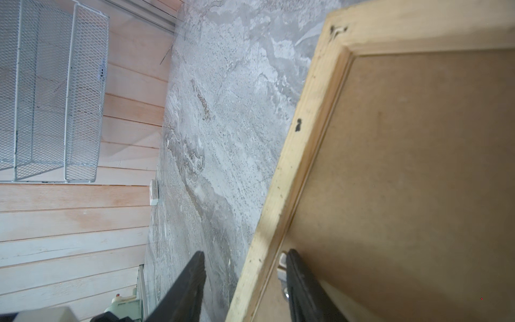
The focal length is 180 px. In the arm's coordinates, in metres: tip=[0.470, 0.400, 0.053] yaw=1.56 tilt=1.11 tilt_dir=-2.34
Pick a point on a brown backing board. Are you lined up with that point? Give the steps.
Brown backing board: at (401, 230)
Going straight down, the gripper lands at: (263, 255)
Gap right in the image ≈ 0.062 m
Gap up in the image ≈ 0.020 m
Image right, in the arm's axes = (cos(yaw), sin(yaw)) = (cos(1.56), sin(1.56)) = (0.011, 1.000)
Image up, in the arm's axes = (-sin(yaw), cos(yaw)) = (-1.000, 0.011)
Move = gap right · image right + gap up · image up = 0.062 · (0.011, 1.000) + 0.020 · (-1.000, 0.011) = (-0.019, 0.062) m
Goal = tip + move = (0.470, 0.400) + (-0.019, 0.062) = (0.451, 0.462) m
Length of the move = √((-0.019)² + 0.062²) = 0.065 m
Lined up (within 0.02 m)? 0.065 ≥ 0.02, so no
